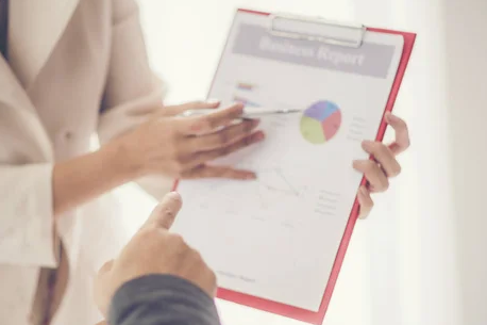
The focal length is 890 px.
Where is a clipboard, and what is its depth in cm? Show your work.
Pixel: (323, 38)
Edges: (294, 318), (338, 21)
Apparent size = √((338 - 294)² + (318 - 21)²) = 300 px
Real size ≈ 30.9 cm
Depth = focal length × real size / apparent size = 890 × 30.9 / 300 = 91.7 cm
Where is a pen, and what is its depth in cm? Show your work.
Pixel: (246, 112)
Edges: (182, 114), (301, 111)
Apparent size = √((301 - 182)² + (114 - 111)²) = 119 px
Real size ≈ 12.3 cm
Depth = focal length × real size / apparent size = 890 × 12.3 / 119 = 92.0 cm
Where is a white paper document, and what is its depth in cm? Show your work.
Pixel: (289, 160)
Edges: (249, 294), (323, 45)
Apparent size = √((323 - 249)² + (294 - 45)²) = 260 px
Real size ≈ 26.5 cm
Depth = focal length × real size / apparent size = 890 × 26.5 / 260 = 90.7 cm
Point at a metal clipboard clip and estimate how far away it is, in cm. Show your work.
Pixel: (317, 30)
Edges: (270, 23), (363, 36)
Apparent size = √((363 - 270)² + (36 - 23)²) = 94 px
Real size ≈ 9.7 cm
Depth = focal length × real size / apparent size = 890 × 9.7 / 94 = 91.8 cm
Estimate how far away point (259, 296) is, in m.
0.896
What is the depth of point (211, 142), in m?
0.929
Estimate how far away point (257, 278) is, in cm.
89.9
